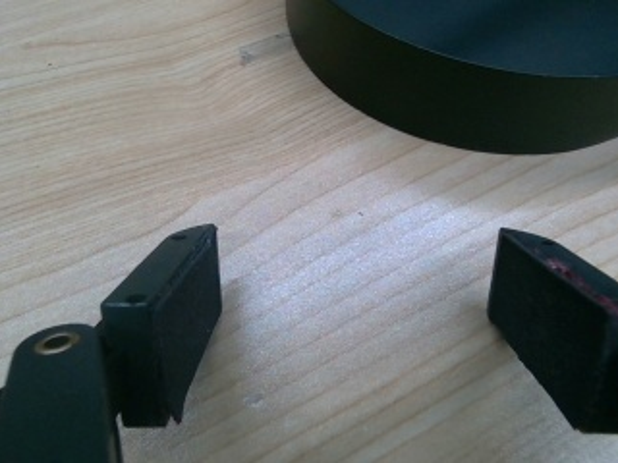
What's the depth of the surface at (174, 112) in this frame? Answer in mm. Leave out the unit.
141
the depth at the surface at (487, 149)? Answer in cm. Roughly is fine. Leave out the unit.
13
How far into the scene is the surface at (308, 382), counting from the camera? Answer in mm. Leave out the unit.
100
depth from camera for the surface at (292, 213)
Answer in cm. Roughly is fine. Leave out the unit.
12
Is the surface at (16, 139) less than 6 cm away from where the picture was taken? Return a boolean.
False
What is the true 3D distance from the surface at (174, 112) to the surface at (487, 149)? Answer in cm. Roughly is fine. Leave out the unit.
10
